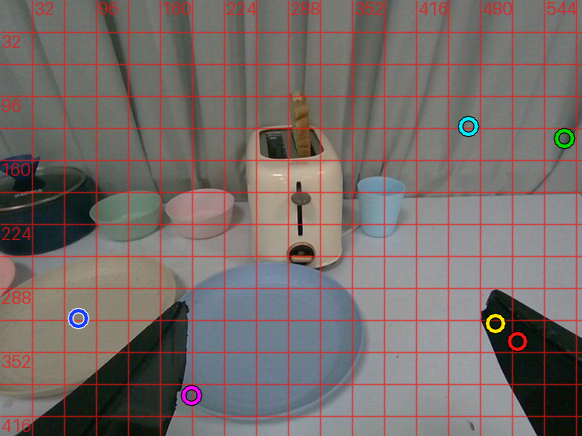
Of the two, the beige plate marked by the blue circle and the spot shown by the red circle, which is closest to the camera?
spot shown by the red circle

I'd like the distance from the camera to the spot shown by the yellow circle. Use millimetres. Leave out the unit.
94

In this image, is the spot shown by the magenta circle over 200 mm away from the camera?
yes

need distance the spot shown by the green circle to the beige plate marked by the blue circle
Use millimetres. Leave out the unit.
845

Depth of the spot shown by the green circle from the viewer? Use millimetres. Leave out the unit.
660

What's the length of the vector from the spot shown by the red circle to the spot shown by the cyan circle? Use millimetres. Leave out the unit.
636

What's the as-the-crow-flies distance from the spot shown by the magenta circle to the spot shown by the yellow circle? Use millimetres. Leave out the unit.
330

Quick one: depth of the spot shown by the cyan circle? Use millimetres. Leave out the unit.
631

